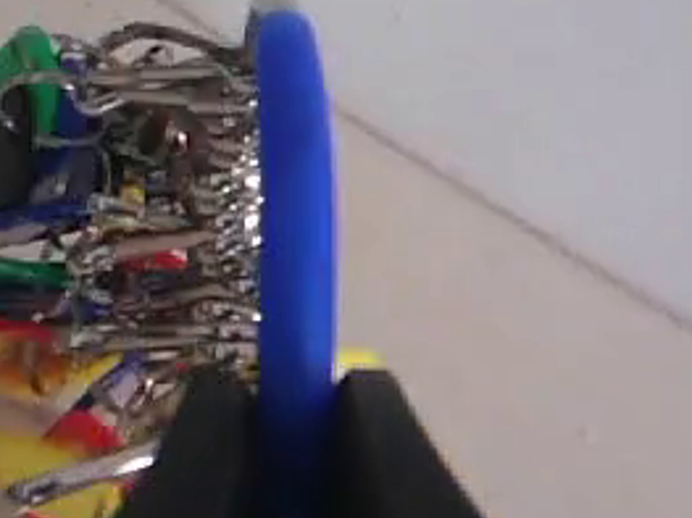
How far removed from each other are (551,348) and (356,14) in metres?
0.11

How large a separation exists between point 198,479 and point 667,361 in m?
0.30

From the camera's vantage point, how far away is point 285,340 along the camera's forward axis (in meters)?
0.11

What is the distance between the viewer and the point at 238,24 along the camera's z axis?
342mm

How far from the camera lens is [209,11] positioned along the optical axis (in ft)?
1.12

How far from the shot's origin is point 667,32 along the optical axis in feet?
0.97

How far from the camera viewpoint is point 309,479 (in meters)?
0.10

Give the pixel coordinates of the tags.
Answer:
(53,274)

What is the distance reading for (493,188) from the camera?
1.191 ft

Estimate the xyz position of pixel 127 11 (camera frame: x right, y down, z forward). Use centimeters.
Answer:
(-5.7, -6.4, 33.3)

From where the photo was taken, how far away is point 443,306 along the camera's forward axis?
0.34 meters

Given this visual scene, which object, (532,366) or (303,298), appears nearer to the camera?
(303,298)

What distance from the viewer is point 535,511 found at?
0.33 meters

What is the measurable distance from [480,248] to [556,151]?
0.118 ft

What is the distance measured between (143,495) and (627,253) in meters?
0.29

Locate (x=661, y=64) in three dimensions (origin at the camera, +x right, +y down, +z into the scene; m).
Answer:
(0.074, -0.046, 0.304)

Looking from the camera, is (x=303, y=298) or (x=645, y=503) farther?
(x=645, y=503)
